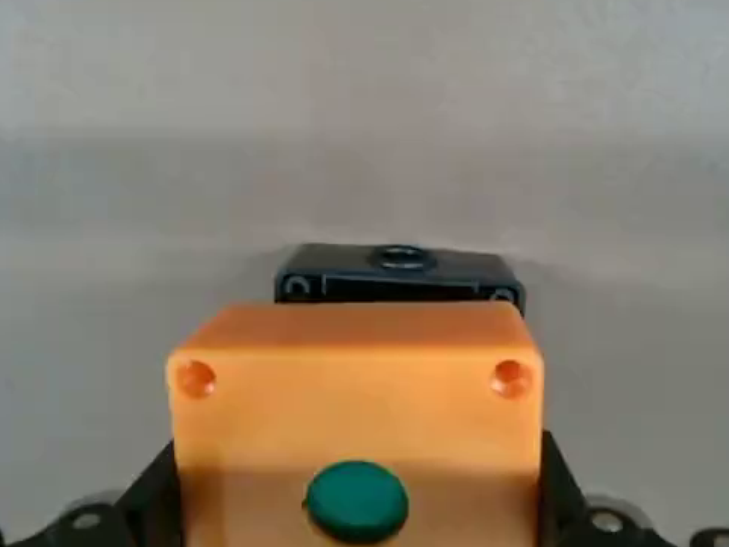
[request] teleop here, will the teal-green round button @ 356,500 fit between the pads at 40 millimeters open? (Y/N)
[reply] Y
